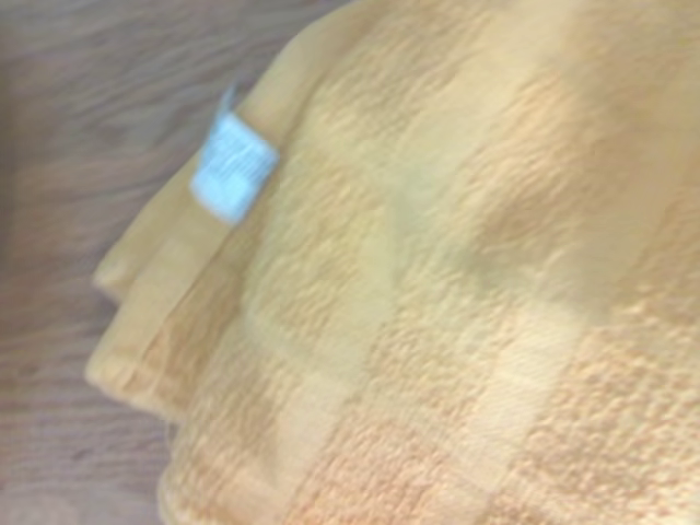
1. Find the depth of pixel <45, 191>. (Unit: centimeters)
21.1
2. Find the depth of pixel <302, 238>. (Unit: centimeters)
17.0
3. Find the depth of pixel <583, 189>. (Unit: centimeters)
16.0
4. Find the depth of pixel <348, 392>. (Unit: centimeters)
16.8
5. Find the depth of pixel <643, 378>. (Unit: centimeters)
15.0
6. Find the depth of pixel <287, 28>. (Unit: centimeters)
20.9
